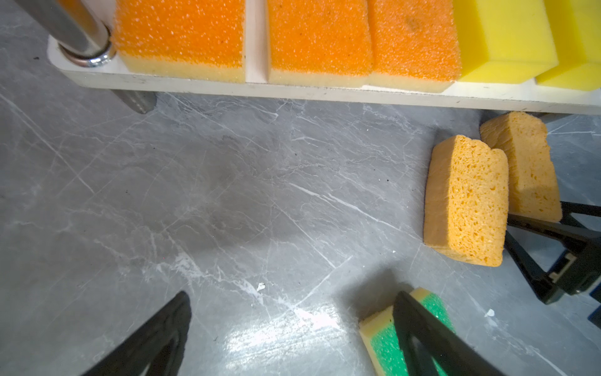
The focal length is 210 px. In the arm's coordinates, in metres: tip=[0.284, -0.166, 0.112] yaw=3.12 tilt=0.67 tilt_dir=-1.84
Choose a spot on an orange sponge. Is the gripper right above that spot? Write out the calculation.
Orange sponge: at (412, 26)
Spot straight below the gripper: (269, 265)
Offset right in the image ~ 0.091 m
Offset up in the image ~ 0.163 m
Image right, in the arm's axes = (cos(yaw), sin(yaw)) = (cos(3.12), sin(3.12)) = (-1.000, 0.022)
Image up, in the arm's axes = (-sin(yaw), cos(yaw)) = (-0.022, -1.000)
Move = offset right * image right + offset up * image up = 0.091 * (-1.000, 0.022) + 0.163 * (-0.022, -1.000) = (-0.095, -0.161) m
Goal = tip + move = (0.284, -0.166) + (-0.095, -0.161) = (0.189, -0.327) m
Distance to move = sqrt((-0.095)**2 + (-0.161)**2) = 0.187 m
Lined up (within 0.02 m)? 0.187 >= 0.02, so no
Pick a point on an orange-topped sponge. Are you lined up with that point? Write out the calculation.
Orange-topped sponge: at (178, 38)
Spot straight below the gripper: (269, 265)
Offset right in the image ~ -0.062 m
Offset up in the image ~ 0.131 m
Image right, in the arm's axes = (cos(yaw), sin(yaw)) = (cos(3.12), sin(3.12)) = (-1.000, 0.022)
Image up, in the arm's axes = (-sin(yaw), cos(yaw)) = (-0.022, -1.000)
Move = offset right * image right + offset up * image up = -0.062 * (-1.000, 0.022) + 0.131 * (-0.022, -1.000) = (0.059, -0.132) m
Goal = tip + move = (0.284, -0.166) + (0.059, -0.132) = (0.343, -0.298) m
Distance to move = sqrt(0.059**2 + (-0.132)**2) = 0.145 m
Lined up (within 0.02 m)? 0.145 >= 0.02, so no
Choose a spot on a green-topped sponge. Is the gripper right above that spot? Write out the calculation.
Green-topped sponge: at (376, 328)
Spot straight below the gripper: (269, 265)
Offset right in the image ~ 0.082 m
Offset up in the image ~ -0.042 m
Image right, in the arm's axes = (cos(yaw), sin(yaw)) = (cos(3.12), sin(3.12)) = (-1.000, 0.022)
Image up, in the arm's axes = (-sin(yaw), cos(yaw)) = (-0.022, -1.000)
Move = offset right * image right + offset up * image up = 0.082 * (-1.000, 0.022) + (-0.042) * (-0.022, -1.000) = (-0.081, 0.044) m
Goal = tip + move = (0.284, -0.166) + (-0.081, 0.044) = (0.203, -0.122) m
Distance to move = sqrt((-0.081)**2 + 0.044**2) = 0.092 m
Lined up (within 0.02 m)? 0.092 >= 0.02, so no
